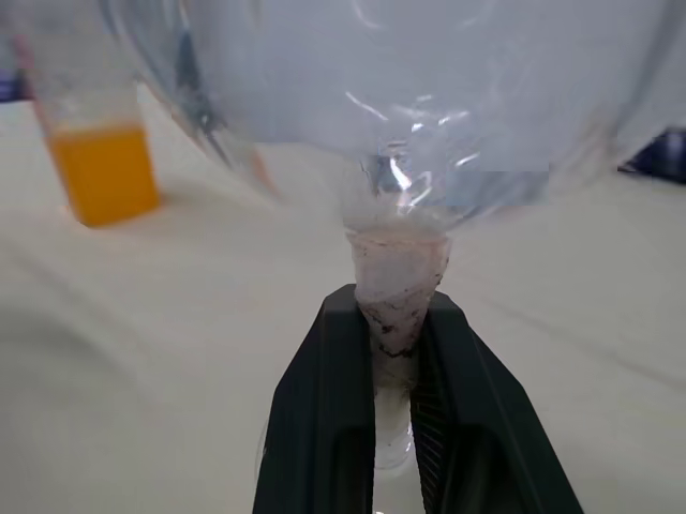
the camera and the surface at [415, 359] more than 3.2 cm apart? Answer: yes
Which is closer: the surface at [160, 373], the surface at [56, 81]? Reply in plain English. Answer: The surface at [160, 373].
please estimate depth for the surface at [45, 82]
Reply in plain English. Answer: That's 24.5 cm.
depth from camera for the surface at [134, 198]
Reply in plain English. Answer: 30.3 cm.
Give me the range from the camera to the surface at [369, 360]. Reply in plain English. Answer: Roughly 6.7 cm from the viewpoint.
